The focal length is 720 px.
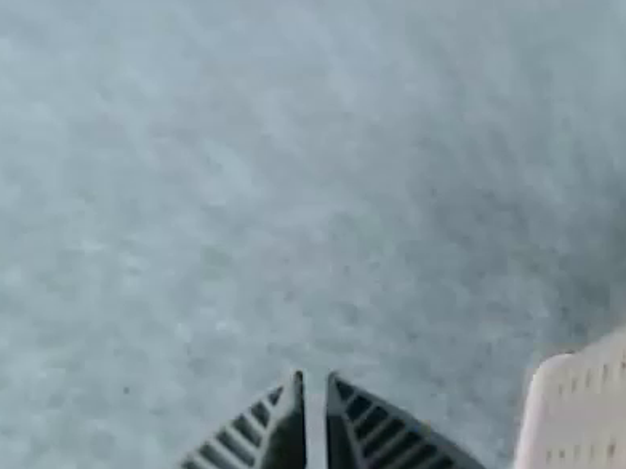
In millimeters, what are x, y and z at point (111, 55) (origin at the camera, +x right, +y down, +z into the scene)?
(-86, -77, 326)

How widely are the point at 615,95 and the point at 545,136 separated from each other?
0.039 metres

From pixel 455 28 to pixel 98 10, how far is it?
0.518 ft

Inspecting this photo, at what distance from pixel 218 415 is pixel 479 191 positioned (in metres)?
0.145

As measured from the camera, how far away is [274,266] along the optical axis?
1.001ft

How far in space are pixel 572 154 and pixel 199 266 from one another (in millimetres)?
170

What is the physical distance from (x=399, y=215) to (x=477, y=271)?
4.1 centimetres

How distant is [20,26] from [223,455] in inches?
11.01

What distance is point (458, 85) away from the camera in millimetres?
323

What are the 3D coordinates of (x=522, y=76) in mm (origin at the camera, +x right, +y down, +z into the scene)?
(95, -72, 324)

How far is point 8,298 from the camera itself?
299 mm

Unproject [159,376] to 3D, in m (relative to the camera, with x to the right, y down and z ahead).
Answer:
(-0.061, 0.057, 0.294)

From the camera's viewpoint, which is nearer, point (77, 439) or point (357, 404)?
point (357, 404)

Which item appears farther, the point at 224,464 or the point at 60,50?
the point at 60,50

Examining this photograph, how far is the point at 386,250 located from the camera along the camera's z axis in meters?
0.306

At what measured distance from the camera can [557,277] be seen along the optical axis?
30.2 centimetres

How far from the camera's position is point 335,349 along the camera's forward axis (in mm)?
297

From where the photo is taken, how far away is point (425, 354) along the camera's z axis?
296 millimetres

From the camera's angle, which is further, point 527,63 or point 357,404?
point 527,63

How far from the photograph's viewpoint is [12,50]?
32.6 centimetres

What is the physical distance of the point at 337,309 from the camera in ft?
0.987
